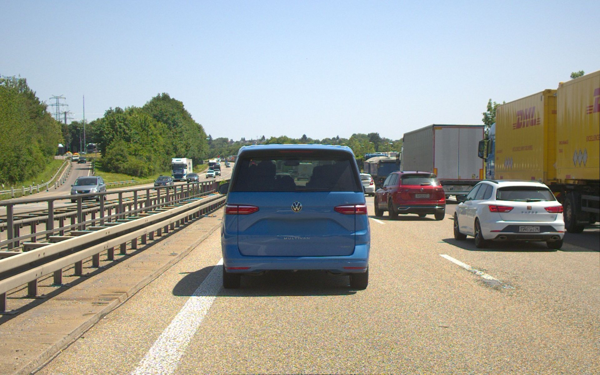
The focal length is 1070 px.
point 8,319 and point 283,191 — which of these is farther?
point 283,191

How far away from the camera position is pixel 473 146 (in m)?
53.3

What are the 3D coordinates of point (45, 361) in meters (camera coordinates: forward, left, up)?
(8.17, 1.92, -1.35)

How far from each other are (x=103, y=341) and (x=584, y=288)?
7.35m

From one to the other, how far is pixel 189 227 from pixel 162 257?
913cm

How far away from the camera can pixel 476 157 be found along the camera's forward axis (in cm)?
5327

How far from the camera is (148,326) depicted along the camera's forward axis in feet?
34.3

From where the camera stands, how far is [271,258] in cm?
1278

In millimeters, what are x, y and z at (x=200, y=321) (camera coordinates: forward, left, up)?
(10840, 988, -1381)

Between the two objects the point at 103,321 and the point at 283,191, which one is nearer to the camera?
the point at 103,321

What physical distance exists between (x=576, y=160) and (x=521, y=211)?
25.9 ft

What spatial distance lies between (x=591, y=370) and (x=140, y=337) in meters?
3.99

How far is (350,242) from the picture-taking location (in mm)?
12824

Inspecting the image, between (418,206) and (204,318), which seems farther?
(418,206)

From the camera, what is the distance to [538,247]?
2212 centimetres

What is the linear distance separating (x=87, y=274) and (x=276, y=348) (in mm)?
5869

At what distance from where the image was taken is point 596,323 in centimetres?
1083

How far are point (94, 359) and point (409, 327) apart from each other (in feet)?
10.6

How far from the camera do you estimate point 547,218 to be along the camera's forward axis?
20968mm

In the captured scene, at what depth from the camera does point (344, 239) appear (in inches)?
504

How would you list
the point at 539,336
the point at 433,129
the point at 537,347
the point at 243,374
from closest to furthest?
the point at 243,374
the point at 537,347
the point at 539,336
the point at 433,129

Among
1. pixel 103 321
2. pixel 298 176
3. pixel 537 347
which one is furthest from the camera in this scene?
pixel 298 176

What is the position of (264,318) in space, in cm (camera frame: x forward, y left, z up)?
(1114, 35, -139)
